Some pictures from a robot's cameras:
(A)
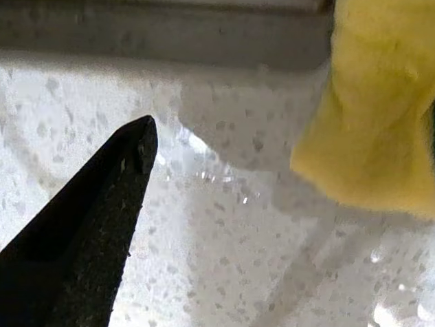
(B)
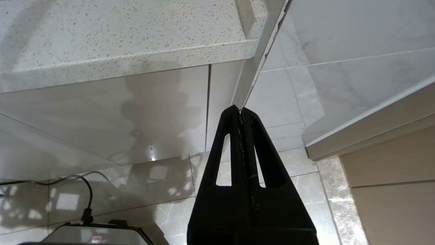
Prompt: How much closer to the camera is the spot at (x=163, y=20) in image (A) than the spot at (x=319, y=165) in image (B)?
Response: 0.977 m

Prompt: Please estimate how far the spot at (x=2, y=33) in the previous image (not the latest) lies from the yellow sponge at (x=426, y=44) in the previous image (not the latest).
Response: 0.140 m

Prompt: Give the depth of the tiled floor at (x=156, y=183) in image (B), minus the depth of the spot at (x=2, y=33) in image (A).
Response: 0.854 m

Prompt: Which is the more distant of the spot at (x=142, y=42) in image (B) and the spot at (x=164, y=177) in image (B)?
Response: the spot at (x=164, y=177) in image (B)

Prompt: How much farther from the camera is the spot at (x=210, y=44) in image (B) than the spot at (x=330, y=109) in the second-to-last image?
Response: 0.163 m

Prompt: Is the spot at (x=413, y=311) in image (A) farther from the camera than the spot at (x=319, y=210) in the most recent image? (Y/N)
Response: N

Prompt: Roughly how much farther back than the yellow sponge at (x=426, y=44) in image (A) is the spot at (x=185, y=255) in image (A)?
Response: 0.065 m

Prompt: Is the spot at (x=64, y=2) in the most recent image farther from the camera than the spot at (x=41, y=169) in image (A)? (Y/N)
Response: Y

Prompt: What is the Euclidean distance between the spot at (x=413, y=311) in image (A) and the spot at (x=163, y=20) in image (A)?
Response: 0.131 m

